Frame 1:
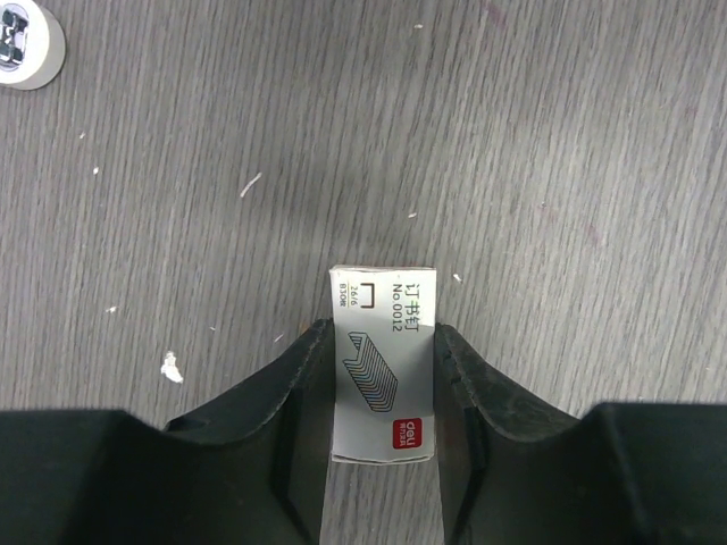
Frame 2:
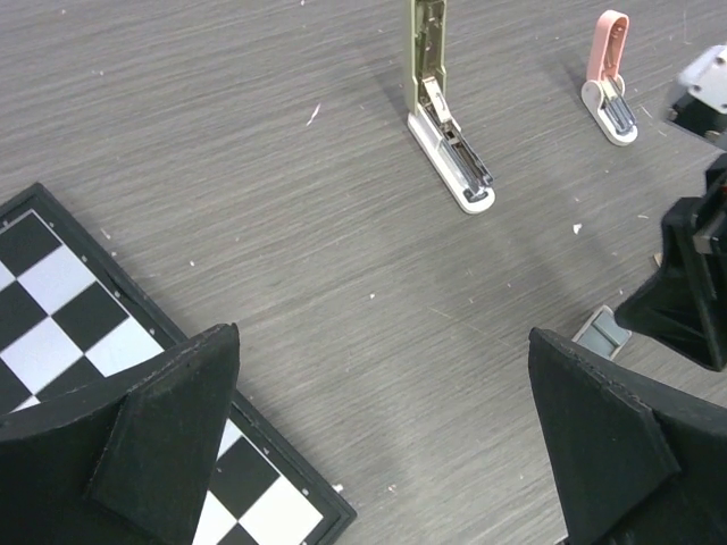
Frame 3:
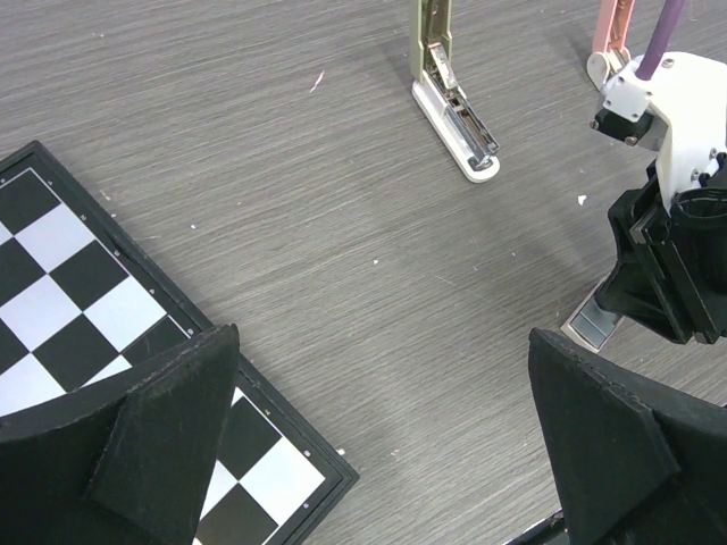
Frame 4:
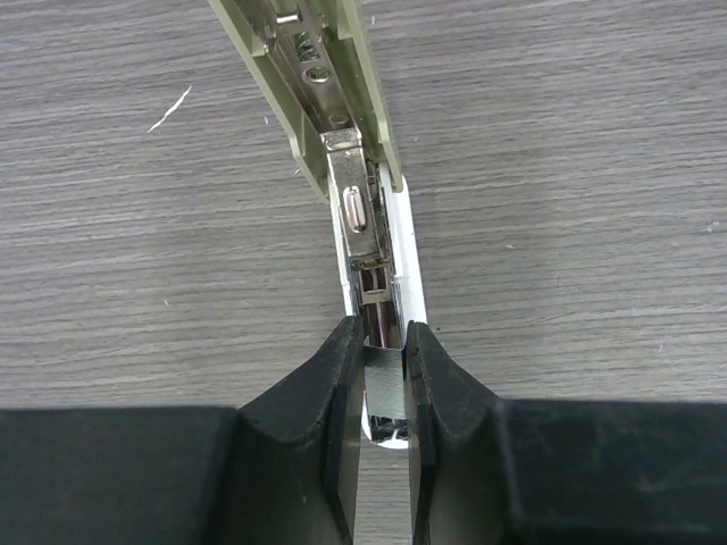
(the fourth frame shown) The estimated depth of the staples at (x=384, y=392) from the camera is 0.156 m.
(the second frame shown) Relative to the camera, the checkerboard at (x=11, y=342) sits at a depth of 0.318 m.
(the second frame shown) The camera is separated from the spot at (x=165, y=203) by 0.378 m.
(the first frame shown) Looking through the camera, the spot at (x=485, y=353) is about 0.151 m away.
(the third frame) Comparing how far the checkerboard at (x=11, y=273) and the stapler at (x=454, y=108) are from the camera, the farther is the stapler.
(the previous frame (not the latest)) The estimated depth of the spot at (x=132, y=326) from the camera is 0.313 m.
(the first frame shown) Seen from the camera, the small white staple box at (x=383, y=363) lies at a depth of 0.136 m.
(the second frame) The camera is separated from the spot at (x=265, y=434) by 0.311 m.
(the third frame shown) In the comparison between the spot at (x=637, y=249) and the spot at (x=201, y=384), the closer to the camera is the spot at (x=201, y=384).
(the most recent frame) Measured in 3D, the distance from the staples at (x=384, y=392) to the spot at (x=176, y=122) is 0.140 m.
